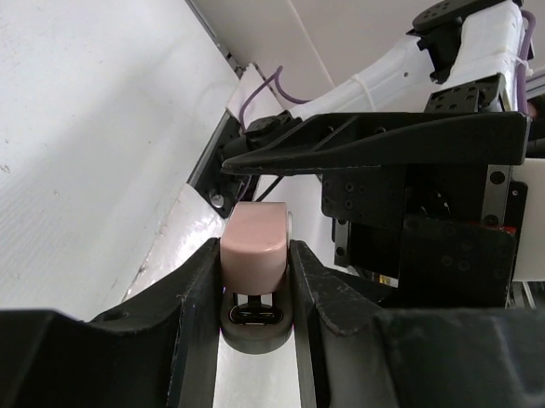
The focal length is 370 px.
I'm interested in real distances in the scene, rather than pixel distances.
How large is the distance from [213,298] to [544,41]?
33.17 inches

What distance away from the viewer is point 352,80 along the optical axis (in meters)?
0.490

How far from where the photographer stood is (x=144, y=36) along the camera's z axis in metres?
0.524

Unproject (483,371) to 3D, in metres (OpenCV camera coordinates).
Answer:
(0.018, 0.014, 0.031)

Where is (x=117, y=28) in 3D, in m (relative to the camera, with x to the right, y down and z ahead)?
(-0.205, -0.233, 0.481)

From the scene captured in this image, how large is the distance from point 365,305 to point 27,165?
36.1cm

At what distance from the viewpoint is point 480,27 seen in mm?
388

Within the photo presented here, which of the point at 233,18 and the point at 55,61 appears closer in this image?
the point at 55,61

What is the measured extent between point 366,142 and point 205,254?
0.082 metres

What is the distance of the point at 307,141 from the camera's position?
0.188m

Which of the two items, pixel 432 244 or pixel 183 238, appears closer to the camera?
pixel 432 244

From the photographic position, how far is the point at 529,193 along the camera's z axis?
0.558ft

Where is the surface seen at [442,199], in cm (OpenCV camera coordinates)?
(8.6, -0.2, 18.3)

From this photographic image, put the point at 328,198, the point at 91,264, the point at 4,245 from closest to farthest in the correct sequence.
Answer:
1. the point at 328,198
2. the point at 4,245
3. the point at 91,264

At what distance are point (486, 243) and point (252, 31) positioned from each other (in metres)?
0.681

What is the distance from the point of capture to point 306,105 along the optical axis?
0.501m

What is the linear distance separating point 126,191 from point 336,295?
38.0 centimetres

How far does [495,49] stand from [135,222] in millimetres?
412

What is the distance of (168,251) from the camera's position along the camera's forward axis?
1.447 feet

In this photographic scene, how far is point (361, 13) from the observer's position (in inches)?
26.54

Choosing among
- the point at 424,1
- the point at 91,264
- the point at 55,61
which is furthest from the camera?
the point at 424,1

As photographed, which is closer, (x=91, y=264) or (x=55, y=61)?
(x=91, y=264)

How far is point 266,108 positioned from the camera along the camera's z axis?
30.54 inches
